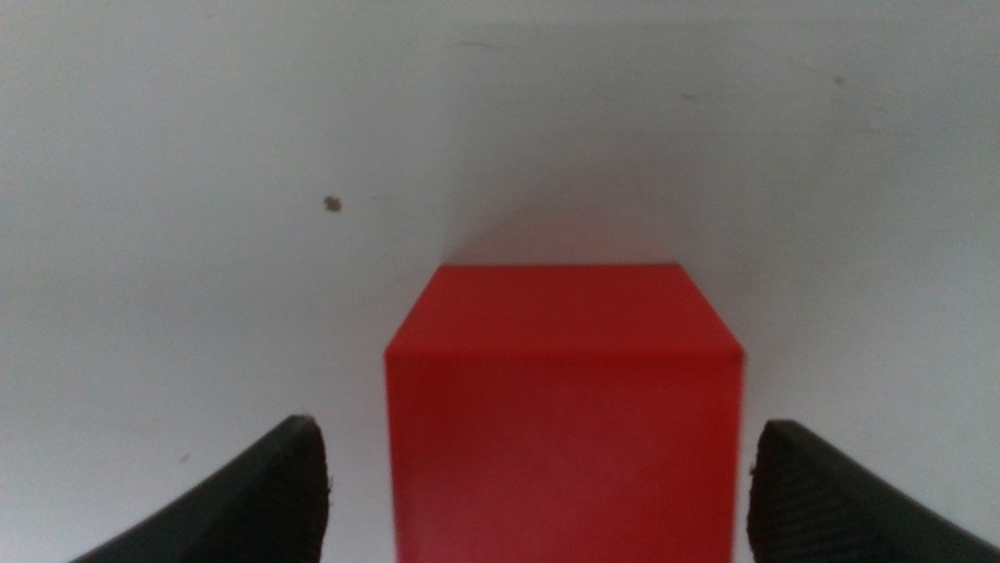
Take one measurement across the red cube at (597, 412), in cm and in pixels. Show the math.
True size ≈ 5.2 cm
Opposite edges: (388, 412), (741, 412)
Apparent size = 741 - 388 = 353 px
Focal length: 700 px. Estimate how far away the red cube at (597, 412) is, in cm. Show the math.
Depth = focal length · true size / apparent size = 700 · 5.2 / 353 = 10.3 cm
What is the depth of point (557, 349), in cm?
9.9
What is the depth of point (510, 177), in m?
0.138
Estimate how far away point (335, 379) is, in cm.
14.9
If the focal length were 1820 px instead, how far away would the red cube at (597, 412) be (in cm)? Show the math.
Depth = focal length · true size / apparent size = 1820 · 5.2 / 353 = 26.8 cm
